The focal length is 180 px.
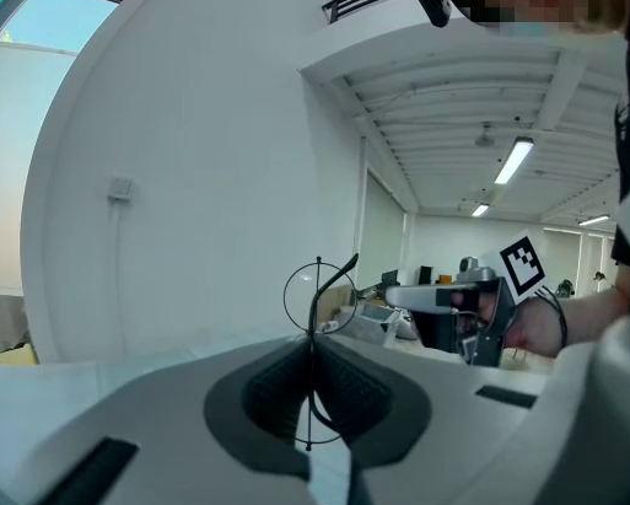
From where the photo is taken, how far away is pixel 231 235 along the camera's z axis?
84.8cm

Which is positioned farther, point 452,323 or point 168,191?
point 168,191

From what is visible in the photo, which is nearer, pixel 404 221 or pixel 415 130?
pixel 415 130

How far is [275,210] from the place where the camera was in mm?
1055

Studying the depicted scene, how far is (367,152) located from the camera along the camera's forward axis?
6.558 feet

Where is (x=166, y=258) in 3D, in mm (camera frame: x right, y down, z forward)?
(-594, 30, 621)

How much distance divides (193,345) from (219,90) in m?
1.09

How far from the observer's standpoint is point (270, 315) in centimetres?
112.0

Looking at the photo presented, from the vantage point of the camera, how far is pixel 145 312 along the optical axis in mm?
560

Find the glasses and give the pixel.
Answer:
(318, 312)

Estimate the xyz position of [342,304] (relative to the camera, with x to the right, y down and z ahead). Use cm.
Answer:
(26.4, 50.7, 177.2)

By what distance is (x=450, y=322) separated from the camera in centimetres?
20.0

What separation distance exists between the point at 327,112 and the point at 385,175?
1.74m

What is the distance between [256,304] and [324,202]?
0.92 m

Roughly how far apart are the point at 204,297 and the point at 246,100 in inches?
40.62

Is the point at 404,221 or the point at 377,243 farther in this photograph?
the point at 404,221

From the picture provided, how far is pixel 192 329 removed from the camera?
72.5 centimetres

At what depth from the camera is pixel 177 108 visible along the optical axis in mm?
530
